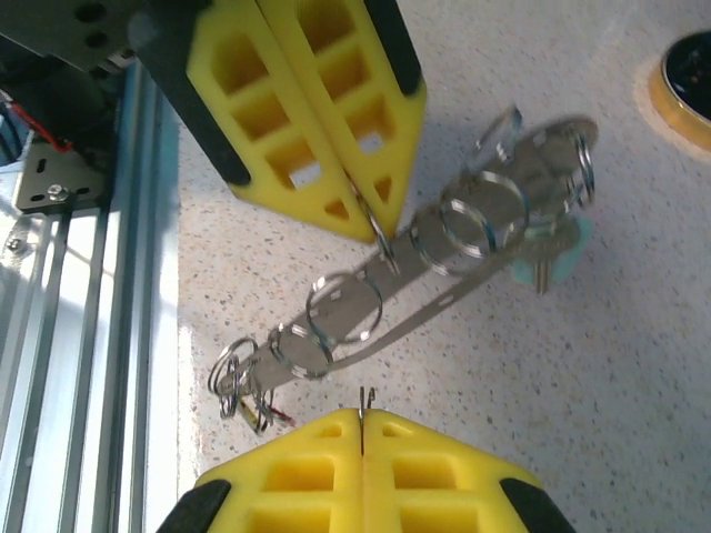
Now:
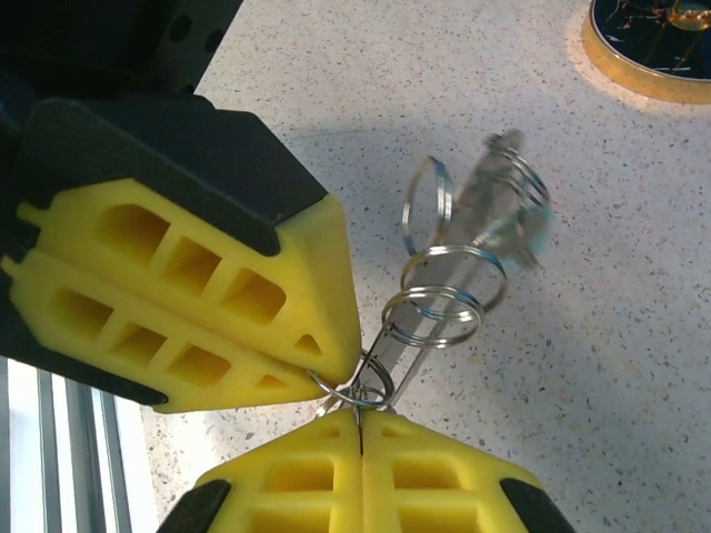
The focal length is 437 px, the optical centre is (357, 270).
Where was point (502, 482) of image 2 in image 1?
on the gripper
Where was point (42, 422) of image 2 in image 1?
[86, 318]
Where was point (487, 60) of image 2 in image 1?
[555, 85]
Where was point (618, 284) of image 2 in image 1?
[642, 308]
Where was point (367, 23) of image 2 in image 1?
[449, 31]
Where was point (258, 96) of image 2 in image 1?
hidden
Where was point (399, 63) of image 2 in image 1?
[473, 72]
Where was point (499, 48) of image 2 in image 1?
[569, 77]
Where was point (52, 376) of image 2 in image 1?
[102, 280]
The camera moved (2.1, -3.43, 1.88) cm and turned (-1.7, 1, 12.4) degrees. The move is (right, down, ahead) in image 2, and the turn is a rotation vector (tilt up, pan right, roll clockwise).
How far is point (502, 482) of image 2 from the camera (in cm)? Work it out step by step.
Same point in image 1: it moves with the camera, so can't triangulate
Depth by eye ~ 6.2 cm
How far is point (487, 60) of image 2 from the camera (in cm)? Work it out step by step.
Same point in image 1: (555, 85)
Lens distortion: small
With the camera's turn undone = (555, 85) rotated by (1.7, -1, -12.4) degrees = (503, 33)
Shift in y = 33 - 60 = -27 px
Pixels from centre = 33 - 270 = -237 px
Depth = (focal length * move down - pixels from centre * move ahead) / shift = (437 * (-3.43) - (-237) * 1.88) / (-27) = (-1498.91 - (-445.56)) / (-27) = -1053.35 / (-27) = 39.0 cm
